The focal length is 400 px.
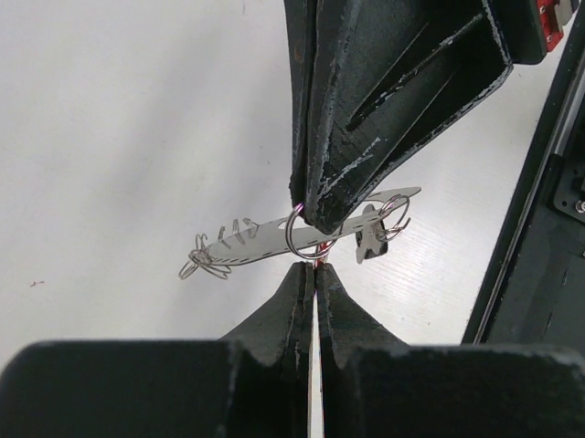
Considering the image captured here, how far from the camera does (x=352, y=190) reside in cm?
13.2

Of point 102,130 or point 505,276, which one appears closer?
point 102,130

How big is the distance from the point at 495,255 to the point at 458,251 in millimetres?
47

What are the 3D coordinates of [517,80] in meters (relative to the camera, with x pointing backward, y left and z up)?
(-0.432, -0.256, 0.157)

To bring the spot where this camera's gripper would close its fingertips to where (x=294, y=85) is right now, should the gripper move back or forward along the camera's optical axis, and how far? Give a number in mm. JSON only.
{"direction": "back", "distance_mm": 25}

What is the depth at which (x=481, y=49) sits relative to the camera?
0.117m

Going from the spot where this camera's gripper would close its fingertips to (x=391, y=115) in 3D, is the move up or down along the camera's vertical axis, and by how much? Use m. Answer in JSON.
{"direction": "up", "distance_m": 0.053}

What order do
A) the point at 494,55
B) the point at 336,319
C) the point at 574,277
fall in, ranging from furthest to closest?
the point at 574,277 → the point at 494,55 → the point at 336,319

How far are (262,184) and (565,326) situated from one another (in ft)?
1.212

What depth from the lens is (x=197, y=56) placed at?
40.5cm

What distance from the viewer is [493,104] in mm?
428

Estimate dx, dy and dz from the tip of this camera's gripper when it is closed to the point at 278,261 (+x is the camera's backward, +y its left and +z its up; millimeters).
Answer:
(-249, 22, -23)

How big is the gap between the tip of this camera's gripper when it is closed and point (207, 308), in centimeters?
26.7

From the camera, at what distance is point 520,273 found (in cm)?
42.0

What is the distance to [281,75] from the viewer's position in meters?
0.411

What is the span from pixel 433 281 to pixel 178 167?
286 mm

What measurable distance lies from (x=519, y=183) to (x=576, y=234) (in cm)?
8.9

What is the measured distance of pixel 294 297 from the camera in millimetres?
105

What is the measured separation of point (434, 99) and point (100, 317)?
1.199 feet

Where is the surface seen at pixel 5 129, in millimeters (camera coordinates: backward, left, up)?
(-388, 268, 84)

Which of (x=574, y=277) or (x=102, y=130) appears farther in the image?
(x=574, y=277)

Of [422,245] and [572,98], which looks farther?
[572,98]

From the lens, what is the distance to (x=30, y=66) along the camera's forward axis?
15.49 inches

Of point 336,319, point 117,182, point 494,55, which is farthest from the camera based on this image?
point 117,182

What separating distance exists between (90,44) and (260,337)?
41.9 centimetres

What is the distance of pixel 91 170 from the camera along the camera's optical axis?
39.1 cm

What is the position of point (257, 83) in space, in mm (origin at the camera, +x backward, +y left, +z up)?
(-408, 35, 138)
